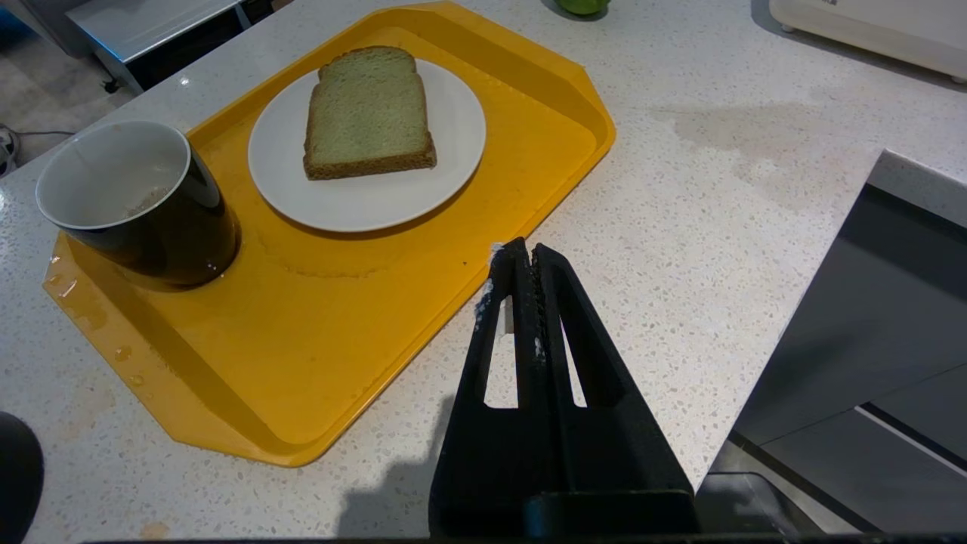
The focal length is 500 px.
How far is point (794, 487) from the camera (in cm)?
103.8
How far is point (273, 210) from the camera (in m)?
0.407
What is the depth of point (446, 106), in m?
0.448
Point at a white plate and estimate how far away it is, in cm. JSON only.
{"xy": [367, 202], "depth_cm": 39.9}
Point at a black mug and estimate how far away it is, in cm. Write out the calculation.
Position in the image: (129, 193)
Edge pixels: (110, 259), (185, 137)
Span in pixels = sqrt((185 - 110)^2 + (259 - 137)^2) = 143 px
Physical span ≈ 9.1 cm
Depth = focal length * physical span / span in pixels = 500 * 9.1 / 143 = 31.8 cm
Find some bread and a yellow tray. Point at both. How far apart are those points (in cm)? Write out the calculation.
Bread: at (367, 133), depth ≈ 41.3 cm
Yellow tray: at (257, 356), depth ≈ 34.6 cm
Gap in the image plane ≈ 18.7 cm
Depth gap = 41.3 - 34.6 = 6.7 cm
Distance = sqrt(gap in the image plane^2 + depth gap^2) = sqrt(18.7^2 + 6.7^2) = 19.9 cm
